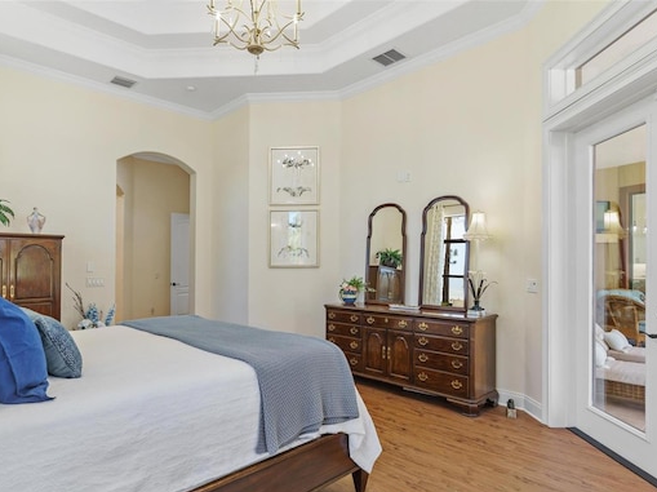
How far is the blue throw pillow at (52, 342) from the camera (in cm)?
168.2
